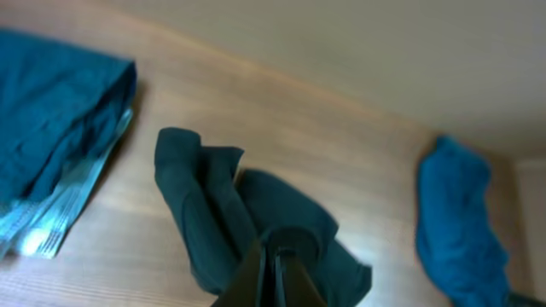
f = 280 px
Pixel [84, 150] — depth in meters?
0.416 m
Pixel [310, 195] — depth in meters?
0.600 m
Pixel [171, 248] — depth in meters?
0.477 m
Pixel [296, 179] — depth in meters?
0.600 m
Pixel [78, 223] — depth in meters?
0.439 m
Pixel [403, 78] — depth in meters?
0.622 m
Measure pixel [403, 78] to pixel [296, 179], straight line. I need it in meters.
0.333 m
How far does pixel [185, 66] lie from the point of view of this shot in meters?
0.581 m
